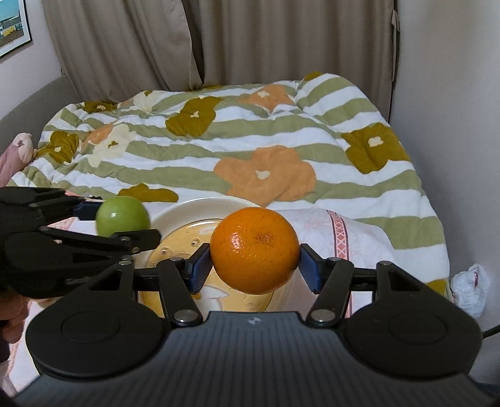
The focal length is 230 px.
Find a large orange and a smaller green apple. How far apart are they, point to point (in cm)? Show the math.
Large orange: pixel (254, 245), depth ~ 12.0 cm
Smaller green apple: pixel (120, 213), depth ~ 17.2 cm
Gap in the image plane ~ 11.1 cm
Depth gap = 17.2 - 12.0 = 5.2 cm
Distance = sqrt(gap in the image plane**2 + depth gap**2) = sqrt(11.1**2 + 5.2**2) = 12.3 cm
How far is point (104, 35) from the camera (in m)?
0.973
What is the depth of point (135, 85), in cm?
122.8
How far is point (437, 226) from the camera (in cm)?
40.0
